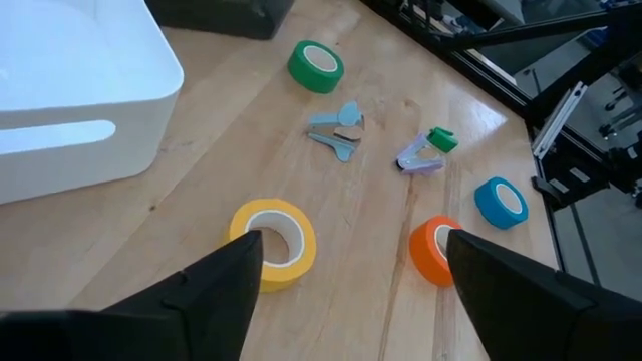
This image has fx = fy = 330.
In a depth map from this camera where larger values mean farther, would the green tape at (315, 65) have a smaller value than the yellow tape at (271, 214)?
no
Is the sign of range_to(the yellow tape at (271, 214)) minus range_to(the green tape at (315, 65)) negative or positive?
negative
